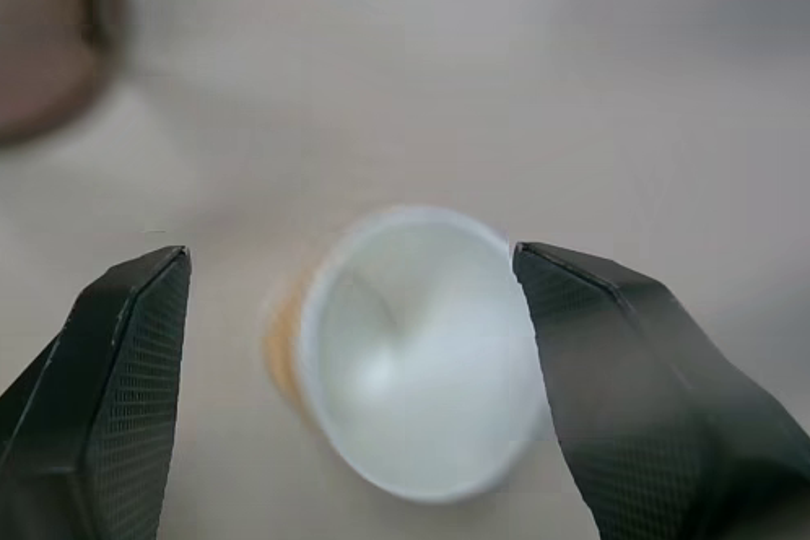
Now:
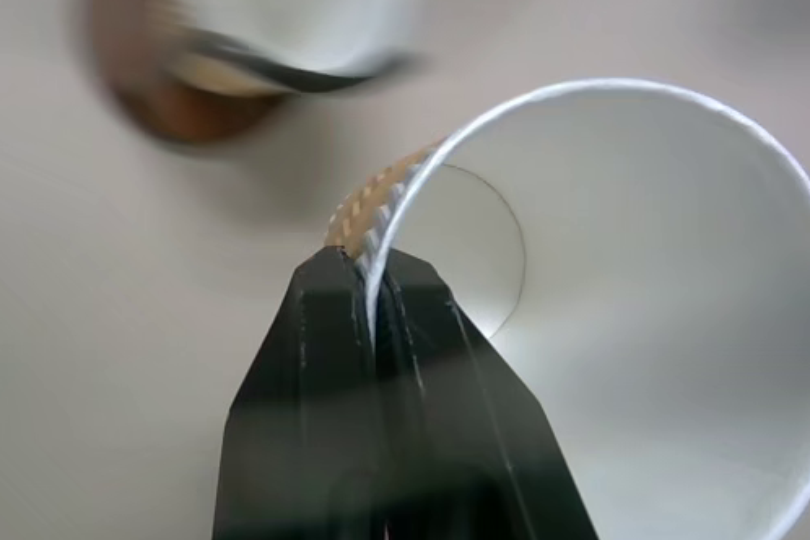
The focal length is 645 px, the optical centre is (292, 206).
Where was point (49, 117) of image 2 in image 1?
out of view
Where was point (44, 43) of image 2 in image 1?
out of view
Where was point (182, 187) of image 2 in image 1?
[59, 196]
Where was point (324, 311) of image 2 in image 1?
on the gripper
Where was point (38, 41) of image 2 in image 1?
out of view
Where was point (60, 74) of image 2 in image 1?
out of view
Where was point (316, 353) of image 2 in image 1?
on the gripper
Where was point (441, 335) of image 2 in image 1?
on the gripper
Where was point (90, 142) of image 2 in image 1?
out of view
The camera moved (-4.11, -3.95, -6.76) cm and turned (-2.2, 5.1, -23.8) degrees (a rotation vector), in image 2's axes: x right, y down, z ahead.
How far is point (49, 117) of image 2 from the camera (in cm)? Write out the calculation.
In image 1: out of view, so can't triangulate
Depth by eye ≈ 25.5 cm
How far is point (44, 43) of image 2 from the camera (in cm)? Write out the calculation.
In image 1: out of view, so can't triangulate
Depth by eye ≈ 25.2 cm
